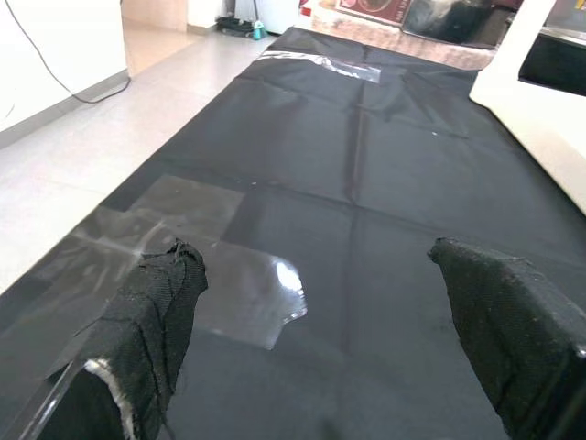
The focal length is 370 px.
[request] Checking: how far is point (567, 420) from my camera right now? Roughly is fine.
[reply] Estimated at 0.06 meters.
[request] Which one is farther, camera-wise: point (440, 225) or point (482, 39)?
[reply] Point (482, 39) lies farther out.
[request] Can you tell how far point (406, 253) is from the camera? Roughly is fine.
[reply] I'd say 0.24 meters.
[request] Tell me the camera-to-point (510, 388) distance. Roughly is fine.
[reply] Maybe 0.07 meters.
